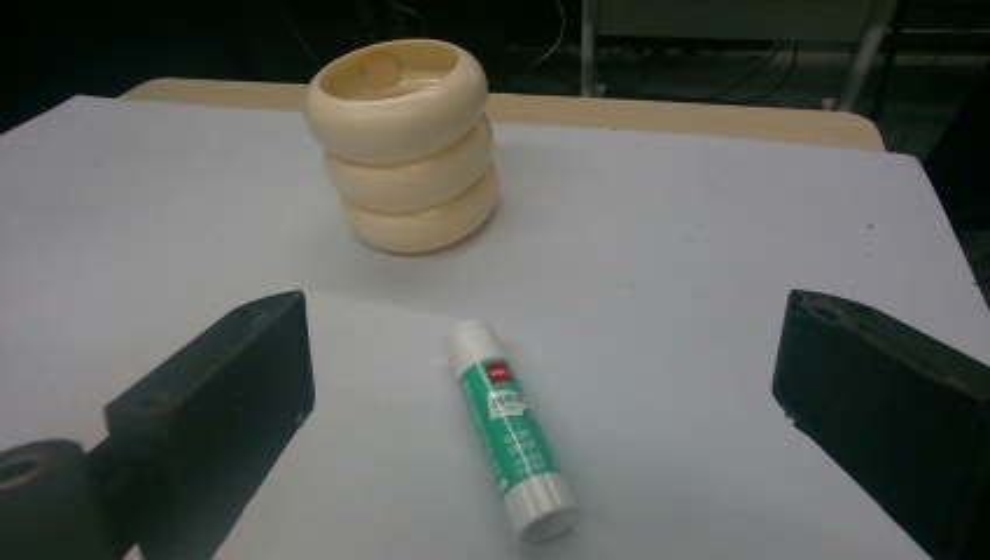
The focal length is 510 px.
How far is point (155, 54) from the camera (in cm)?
124.0
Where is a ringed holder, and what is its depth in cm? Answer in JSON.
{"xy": [402, 145], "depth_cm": 25.3}
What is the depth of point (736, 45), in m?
1.763
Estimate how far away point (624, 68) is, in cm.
185.5
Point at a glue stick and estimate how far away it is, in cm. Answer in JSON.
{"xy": [510, 425], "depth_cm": 19.7}
